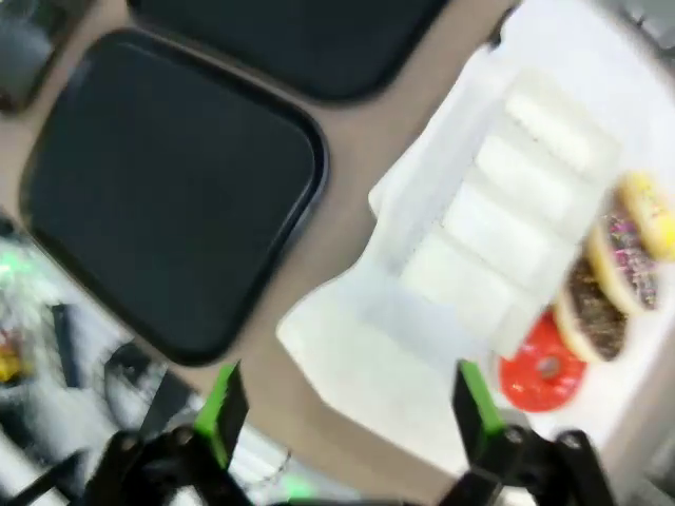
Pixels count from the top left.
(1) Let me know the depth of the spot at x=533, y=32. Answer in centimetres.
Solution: 24.2 cm
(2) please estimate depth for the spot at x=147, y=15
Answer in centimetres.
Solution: 29.2 cm
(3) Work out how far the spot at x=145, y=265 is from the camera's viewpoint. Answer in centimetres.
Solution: 29.7 cm
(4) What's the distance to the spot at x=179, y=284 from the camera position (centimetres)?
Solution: 29.5 cm
